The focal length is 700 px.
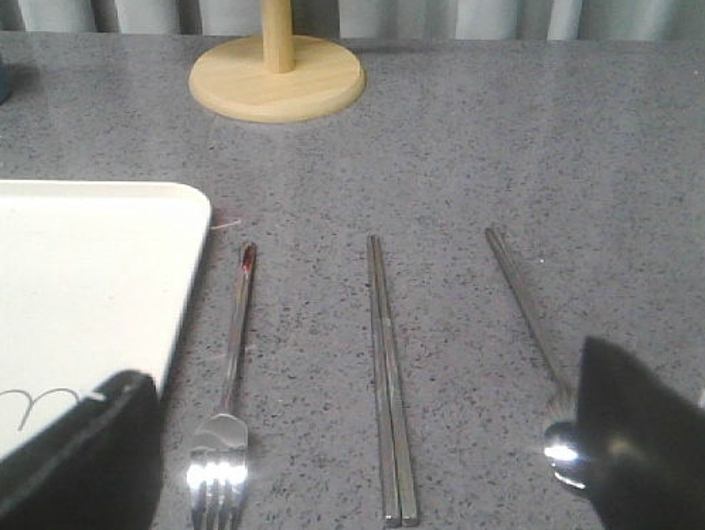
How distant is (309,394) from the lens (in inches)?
13.53

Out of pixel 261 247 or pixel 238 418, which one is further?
pixel 261 247

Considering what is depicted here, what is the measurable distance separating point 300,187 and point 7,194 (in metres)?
0.189

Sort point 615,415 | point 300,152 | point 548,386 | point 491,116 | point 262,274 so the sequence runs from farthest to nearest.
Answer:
point 491,116, point 300,152, point 262,274, point 548,386, point 615,415

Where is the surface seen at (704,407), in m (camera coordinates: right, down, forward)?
(0.169, 0.068, 0.340)

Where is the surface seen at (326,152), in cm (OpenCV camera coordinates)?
(-1.9, -8.3, 51.1)

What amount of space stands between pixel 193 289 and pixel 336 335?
8.9cm

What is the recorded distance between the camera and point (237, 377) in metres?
0.351

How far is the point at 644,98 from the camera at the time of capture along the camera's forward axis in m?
0.579

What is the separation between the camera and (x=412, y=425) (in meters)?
0.330

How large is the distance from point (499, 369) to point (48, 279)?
10.03 inches

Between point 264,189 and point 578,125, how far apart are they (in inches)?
10.07

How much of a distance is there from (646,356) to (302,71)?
0.362 meters

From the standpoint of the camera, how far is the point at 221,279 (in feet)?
1.327

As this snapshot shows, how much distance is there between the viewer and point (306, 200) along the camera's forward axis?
0.464m

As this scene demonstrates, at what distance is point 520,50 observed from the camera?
653 millimetres

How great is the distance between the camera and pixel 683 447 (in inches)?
3.36

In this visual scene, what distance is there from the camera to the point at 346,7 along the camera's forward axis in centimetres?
66.0

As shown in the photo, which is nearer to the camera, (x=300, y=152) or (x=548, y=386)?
(x=548, y=386)

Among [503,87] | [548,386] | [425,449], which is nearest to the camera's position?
[425,449]

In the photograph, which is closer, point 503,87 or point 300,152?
point 300,152

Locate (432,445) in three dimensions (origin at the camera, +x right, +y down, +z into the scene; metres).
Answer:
(0.036, 0.082, 0.322)

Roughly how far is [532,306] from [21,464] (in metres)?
0.334
